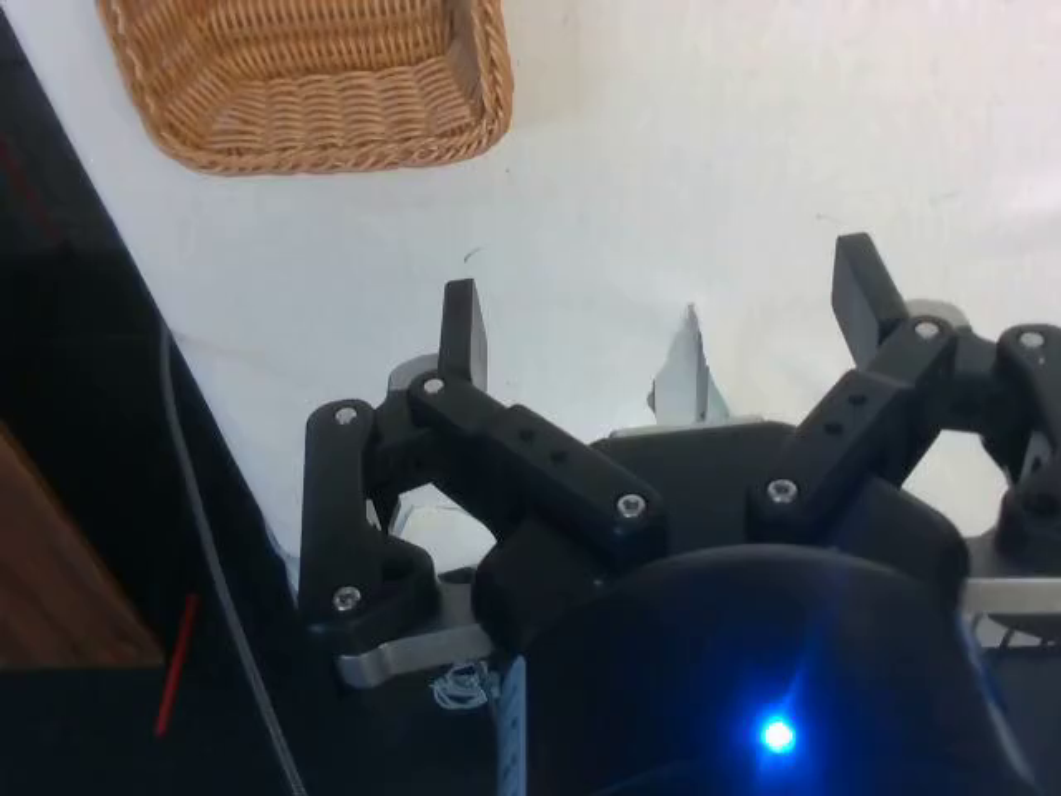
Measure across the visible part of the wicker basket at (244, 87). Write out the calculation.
True size ≈ 19.2 cm
Edges: (128, 87), (511, 87)
Apparent size = 511 − 128 = 383 px
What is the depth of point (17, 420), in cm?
124.3
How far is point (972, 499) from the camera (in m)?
0.868
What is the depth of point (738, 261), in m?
0.671
